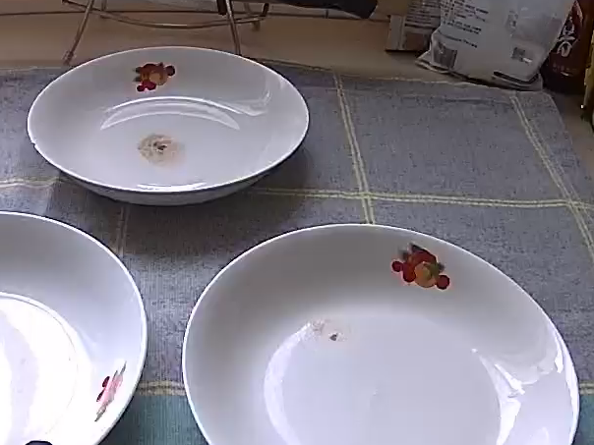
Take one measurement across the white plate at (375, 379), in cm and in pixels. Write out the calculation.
Physical size ≈ 19.2 cm
Edge pixels: (185, 381), (576, 381)
Apparent size = 576 - 185 = 391 px
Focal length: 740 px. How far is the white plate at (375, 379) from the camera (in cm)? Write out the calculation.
Depth = focal length * physical size / apparent size = 740 * 19.2 / 391 = 36.3 cm
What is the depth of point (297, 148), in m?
0.515
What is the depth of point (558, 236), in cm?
47.4
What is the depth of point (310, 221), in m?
0.465
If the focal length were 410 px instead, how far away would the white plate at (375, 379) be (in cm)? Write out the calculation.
Depth = focal length * physical size / apparent size = 410 * 19.2 / 391 = 20.1 cm
